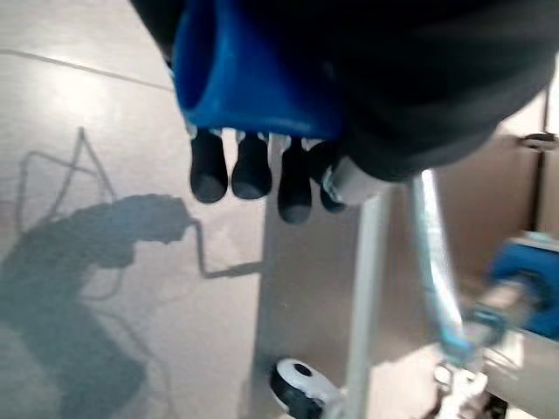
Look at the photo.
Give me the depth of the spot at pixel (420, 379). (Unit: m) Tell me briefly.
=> Roughly 1.019 meters.
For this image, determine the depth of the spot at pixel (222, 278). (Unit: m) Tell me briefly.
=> Its depth is about 0.516 meters.
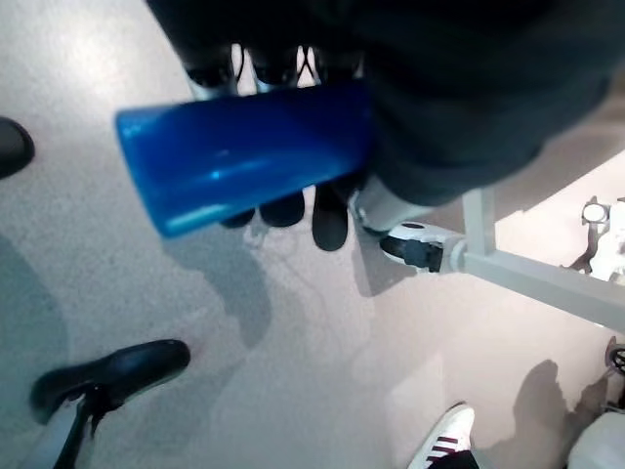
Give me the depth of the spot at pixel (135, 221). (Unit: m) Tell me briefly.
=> Roughly 0.421 meters.
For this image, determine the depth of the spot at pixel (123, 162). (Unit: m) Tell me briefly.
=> Its depth is about 0.399 meters.
